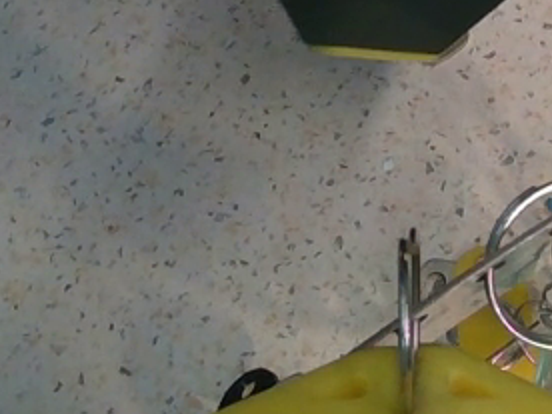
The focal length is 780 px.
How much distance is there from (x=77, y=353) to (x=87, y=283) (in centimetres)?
2.2

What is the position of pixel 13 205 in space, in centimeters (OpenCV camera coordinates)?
(-9.0, -0.2, 28.9)

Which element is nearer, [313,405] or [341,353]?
[313,405]

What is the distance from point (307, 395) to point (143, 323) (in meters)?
0.188

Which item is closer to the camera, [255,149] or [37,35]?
[255,149]

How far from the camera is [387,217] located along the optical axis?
0.250 m

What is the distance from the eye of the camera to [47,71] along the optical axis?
0.303 meters

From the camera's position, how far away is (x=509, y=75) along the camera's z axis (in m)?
0.252

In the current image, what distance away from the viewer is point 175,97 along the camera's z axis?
0.285m

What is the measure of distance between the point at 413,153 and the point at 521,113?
3.8cm

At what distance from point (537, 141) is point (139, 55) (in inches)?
5.85

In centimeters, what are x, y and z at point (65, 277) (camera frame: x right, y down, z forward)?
(-6.8, 2.2, 27.5)

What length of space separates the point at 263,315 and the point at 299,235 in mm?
27

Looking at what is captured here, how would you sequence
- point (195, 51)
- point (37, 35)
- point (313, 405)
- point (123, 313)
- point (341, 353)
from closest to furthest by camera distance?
point (313, 405) < point (341, 353) < point (123, 313) < point (195, 51) < point (37, 35)

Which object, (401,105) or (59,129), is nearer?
(401,105)

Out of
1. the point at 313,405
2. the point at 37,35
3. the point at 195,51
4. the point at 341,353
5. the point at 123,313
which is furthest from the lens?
the point at 37,35

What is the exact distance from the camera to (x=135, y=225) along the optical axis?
27.4 centimetres

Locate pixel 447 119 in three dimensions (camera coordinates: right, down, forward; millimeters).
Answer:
(57, -29, 253)

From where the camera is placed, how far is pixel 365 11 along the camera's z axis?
183 mm

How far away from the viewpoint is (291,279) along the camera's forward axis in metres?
0.253

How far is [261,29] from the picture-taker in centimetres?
28.4

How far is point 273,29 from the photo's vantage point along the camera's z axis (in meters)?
0.283
